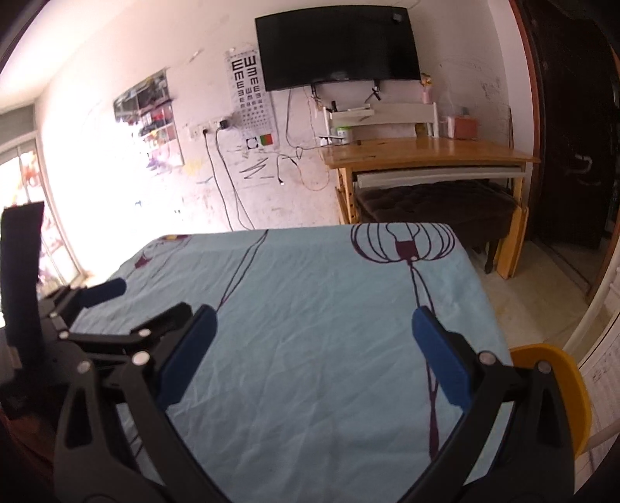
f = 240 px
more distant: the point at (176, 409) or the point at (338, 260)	the point at (338, 260)
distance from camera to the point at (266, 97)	126.6 cm
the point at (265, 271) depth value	28.3 cm
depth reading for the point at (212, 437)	11.1 cm
